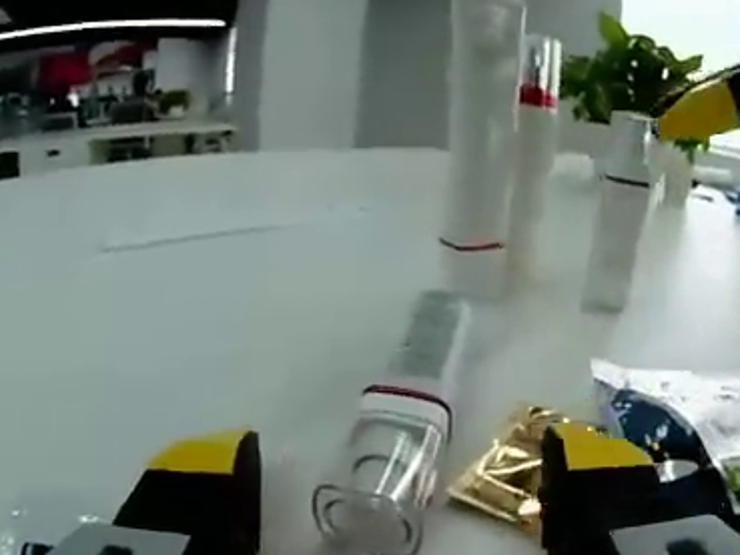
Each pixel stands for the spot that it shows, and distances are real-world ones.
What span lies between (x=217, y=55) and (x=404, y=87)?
2.337 metres

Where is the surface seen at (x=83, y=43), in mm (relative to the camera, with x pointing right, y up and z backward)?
(-3075, 2346, -3183)

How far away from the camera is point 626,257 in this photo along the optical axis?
220mm

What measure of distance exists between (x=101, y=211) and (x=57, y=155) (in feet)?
6.158

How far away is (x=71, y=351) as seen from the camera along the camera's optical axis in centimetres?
16.0

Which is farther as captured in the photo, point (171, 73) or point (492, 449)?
point (171, 73)

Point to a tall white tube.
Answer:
[482,125]

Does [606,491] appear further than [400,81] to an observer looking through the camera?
No

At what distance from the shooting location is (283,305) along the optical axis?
22.6 cm

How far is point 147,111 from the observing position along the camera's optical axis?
3.002 metres

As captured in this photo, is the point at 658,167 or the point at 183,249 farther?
the point at 658,167

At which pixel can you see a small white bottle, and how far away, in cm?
(618, 215), 21.2 cm

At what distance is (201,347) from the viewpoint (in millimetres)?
180

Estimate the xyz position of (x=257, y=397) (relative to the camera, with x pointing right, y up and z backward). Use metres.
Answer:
(-0.043, -0.046, -0.154)

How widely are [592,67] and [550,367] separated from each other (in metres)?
0.779

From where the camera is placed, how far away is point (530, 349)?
0.635 feet

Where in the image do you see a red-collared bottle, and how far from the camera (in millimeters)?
(536, 155), 244 millimeters

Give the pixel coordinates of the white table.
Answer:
[31,315]

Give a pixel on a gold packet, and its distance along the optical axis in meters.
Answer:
[508, 471], 0.119 meters

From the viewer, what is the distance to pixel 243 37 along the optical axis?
100.00 inches

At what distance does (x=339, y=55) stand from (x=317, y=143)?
2.117ft

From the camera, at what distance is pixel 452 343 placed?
0.472 ft
